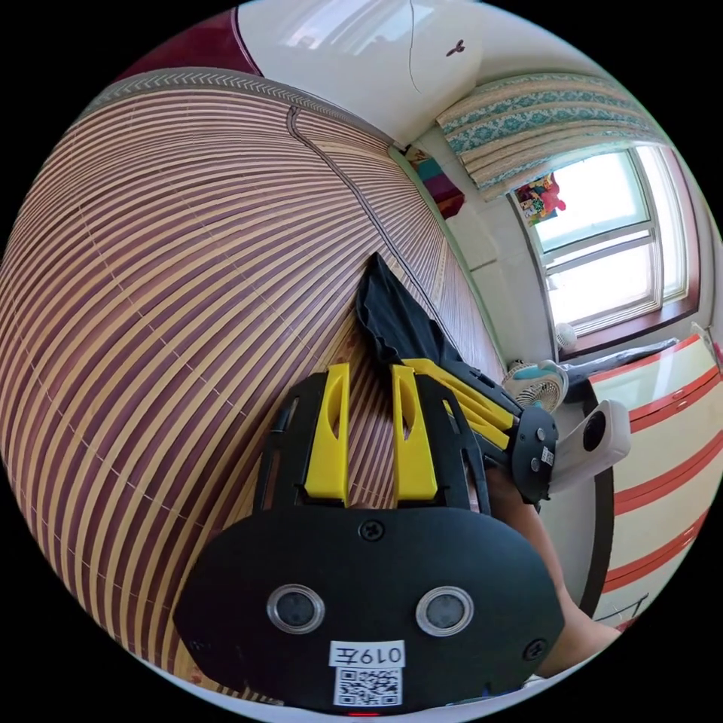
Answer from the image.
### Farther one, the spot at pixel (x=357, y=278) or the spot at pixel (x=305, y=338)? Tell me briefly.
Looks like the spot at pixel (x=357, y=278).

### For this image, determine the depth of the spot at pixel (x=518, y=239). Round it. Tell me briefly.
The spot at pixel (x=518, y=239) sits about 47 inches away.

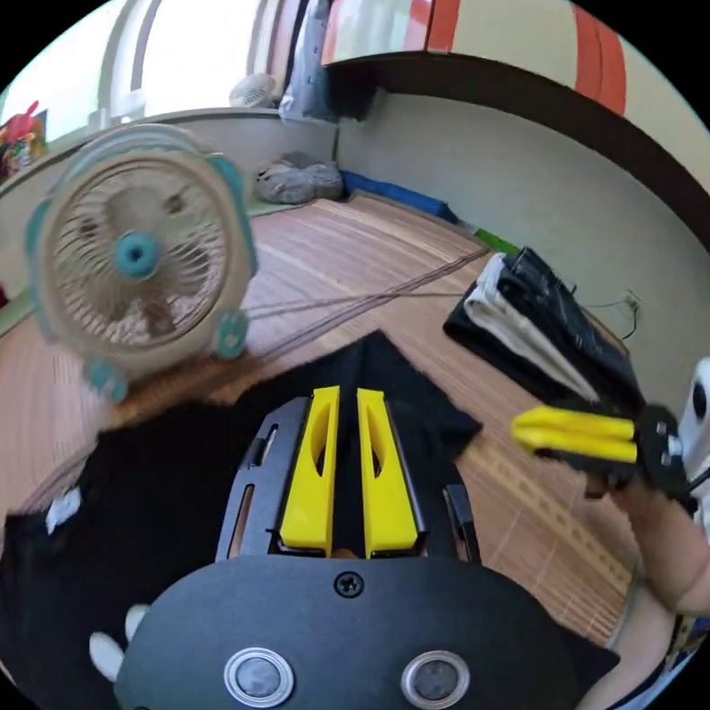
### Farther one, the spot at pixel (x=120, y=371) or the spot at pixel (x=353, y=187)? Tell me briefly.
Looks like the spot at pixel (x=353, y=187).

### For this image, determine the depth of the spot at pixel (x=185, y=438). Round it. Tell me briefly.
The spot at pixel (x=185, y=438) sits about 12 inches away.

